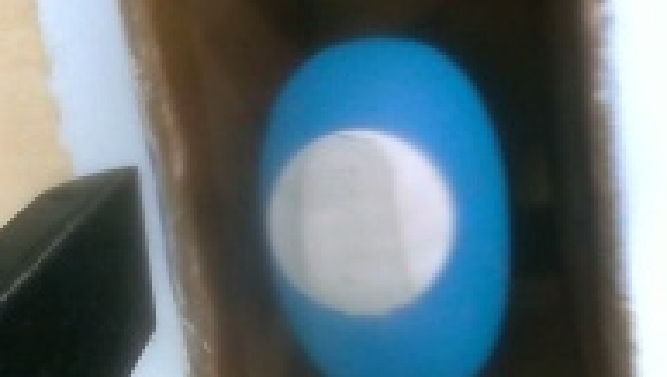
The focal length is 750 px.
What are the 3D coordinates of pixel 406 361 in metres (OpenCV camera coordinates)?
(0.015, 0.035, 0.152)

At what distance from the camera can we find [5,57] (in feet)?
1.224

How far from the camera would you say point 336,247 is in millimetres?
128

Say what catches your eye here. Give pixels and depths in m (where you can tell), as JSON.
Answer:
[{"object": "box", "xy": [589, 202]}, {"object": "blue bottle", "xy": [392, 226], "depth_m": 0.125}]

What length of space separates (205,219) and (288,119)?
4.4 centimetres

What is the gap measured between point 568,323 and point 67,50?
0.255 meters

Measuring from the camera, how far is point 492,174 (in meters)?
0.148

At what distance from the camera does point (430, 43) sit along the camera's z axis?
0.310 metres

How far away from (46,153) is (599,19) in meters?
0.303

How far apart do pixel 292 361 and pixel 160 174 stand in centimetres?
8.7

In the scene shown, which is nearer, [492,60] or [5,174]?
[492,60]

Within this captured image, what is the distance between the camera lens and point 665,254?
0.304m

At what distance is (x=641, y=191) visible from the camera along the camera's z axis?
30.3cm

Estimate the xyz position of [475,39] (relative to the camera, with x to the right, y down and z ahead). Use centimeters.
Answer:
(5.8, -6.1, 30.5)

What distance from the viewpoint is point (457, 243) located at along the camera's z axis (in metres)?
0.132

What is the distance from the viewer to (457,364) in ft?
0.524

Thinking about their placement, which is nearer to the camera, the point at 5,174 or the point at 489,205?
the point at 489,205

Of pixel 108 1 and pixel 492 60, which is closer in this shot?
pixel 492 60
